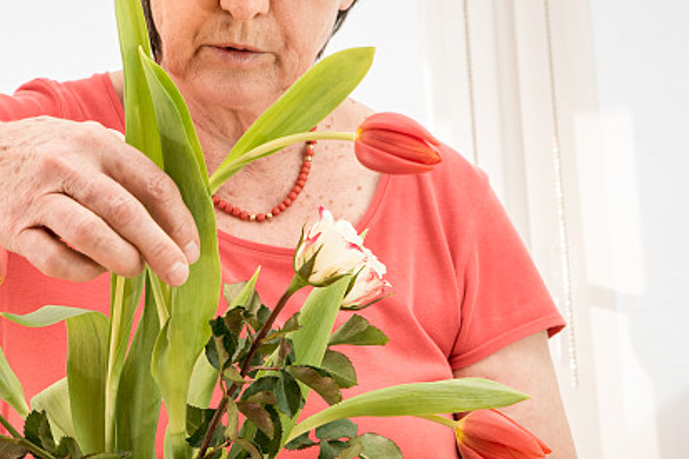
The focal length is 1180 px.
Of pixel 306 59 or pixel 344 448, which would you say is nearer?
pixel 344 448

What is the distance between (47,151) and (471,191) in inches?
28.3

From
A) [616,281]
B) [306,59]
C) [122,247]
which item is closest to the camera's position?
[122,247]

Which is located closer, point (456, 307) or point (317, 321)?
point (317, 321)

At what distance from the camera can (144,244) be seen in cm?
60

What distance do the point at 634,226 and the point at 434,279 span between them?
886 mm

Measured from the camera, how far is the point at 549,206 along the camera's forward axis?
2.02 m

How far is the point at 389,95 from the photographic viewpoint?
6.69 ft

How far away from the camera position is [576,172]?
2023 millimetres

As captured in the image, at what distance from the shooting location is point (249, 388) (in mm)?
616

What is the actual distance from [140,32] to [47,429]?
0.73 ft

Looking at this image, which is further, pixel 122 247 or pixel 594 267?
pixel 594 267

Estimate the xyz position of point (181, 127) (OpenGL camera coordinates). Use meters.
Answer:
(-0.09, 0.05, -0.63)

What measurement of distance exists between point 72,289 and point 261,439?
461 mm

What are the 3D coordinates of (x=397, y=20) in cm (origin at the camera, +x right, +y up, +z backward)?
(9, 36, -206)

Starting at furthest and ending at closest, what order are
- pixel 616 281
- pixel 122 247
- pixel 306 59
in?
pixel 616 281
pixel 306 59
pixel 122 247

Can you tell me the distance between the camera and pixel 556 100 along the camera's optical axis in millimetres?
2042

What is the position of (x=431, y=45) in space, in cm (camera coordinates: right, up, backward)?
(15, 32, -206)

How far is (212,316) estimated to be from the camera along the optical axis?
670mm

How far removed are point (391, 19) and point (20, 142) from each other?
1.47 m

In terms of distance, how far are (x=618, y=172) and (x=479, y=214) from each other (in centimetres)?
80

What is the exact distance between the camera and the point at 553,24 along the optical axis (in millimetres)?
2055

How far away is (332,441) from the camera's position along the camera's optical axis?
2.13 ft
